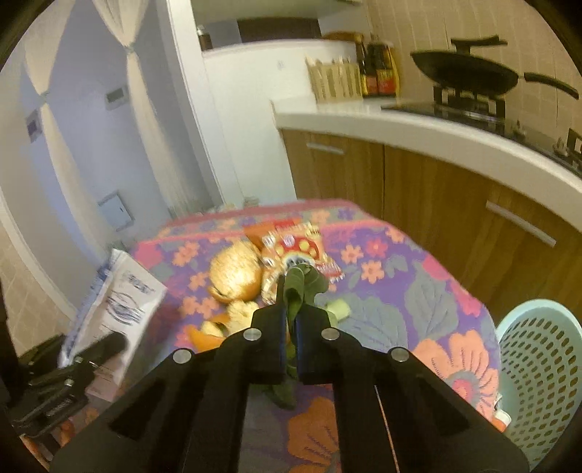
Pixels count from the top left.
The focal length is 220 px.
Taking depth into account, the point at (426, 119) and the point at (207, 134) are 54.5 cm apart.
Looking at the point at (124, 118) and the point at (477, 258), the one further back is the point at (124, 118).
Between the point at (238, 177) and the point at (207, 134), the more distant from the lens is the point at (238, 177).
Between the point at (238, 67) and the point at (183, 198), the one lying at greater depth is the point at (183, 198).
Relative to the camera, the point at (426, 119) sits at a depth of 31.5 cm.
